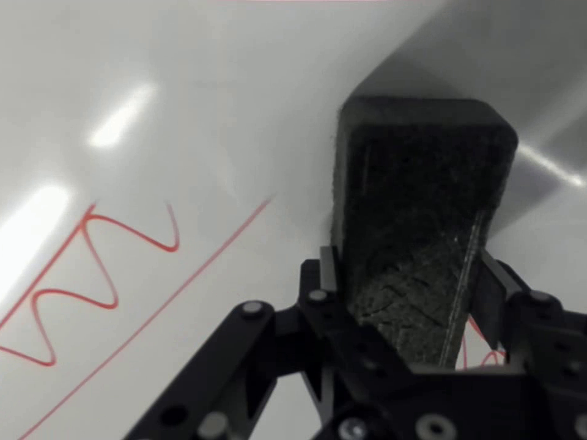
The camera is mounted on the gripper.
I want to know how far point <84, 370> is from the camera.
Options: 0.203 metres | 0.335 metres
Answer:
0.203 metres
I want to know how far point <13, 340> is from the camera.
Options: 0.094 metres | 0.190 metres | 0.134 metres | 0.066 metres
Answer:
0.190 metres
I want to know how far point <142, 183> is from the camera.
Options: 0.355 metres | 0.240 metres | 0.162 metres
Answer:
0.162 metres
